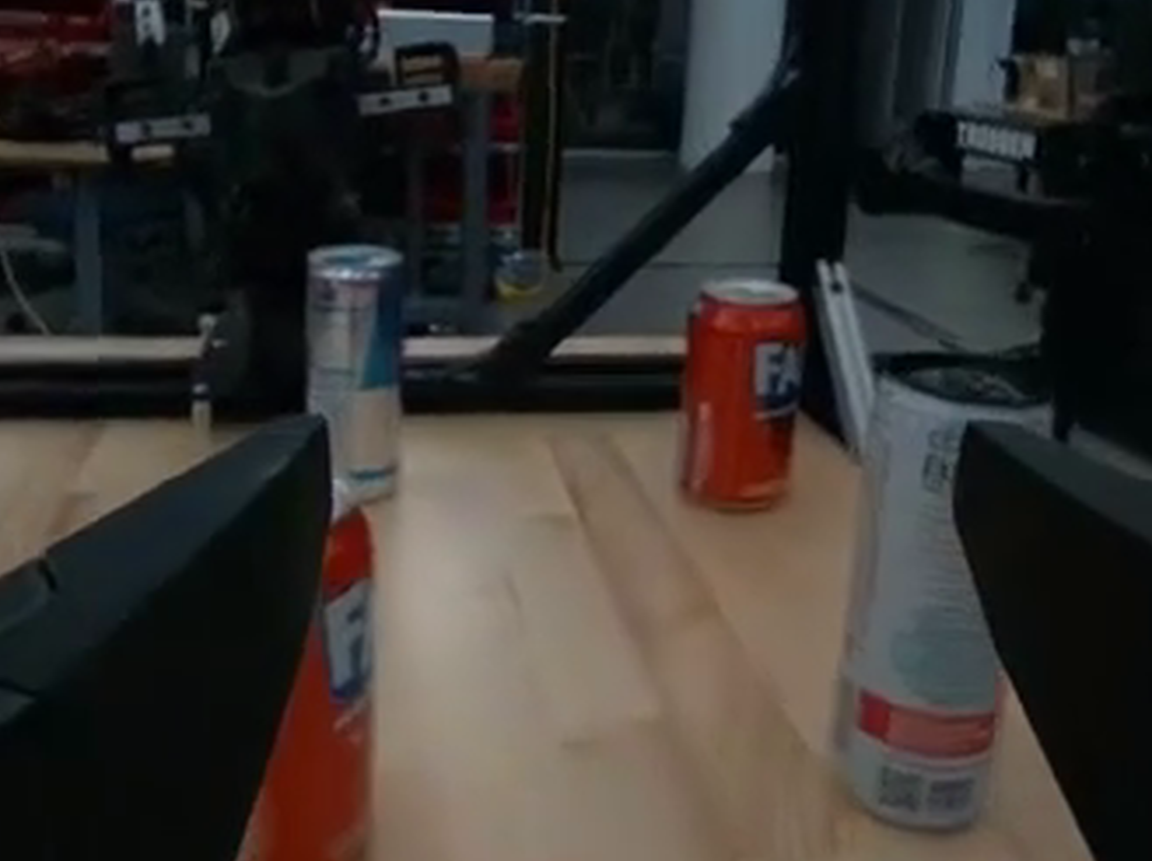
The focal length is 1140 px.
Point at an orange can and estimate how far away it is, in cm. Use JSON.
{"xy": [309, 813], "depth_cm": 33.9}
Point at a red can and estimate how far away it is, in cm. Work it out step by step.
Location: (744, 323)
Edge pixels: (732, 509), (749, 282)
Size in the image = √((749 - 732)² + (509 - 282)²) = 228 px
Physical size ≈ 12.8 cm
Distance = focal length × physical size / size in the image = 1140 × 12.8 / 228 = 64.0 cm
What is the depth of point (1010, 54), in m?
4.696
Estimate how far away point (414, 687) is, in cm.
46.0
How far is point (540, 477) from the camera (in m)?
0.678
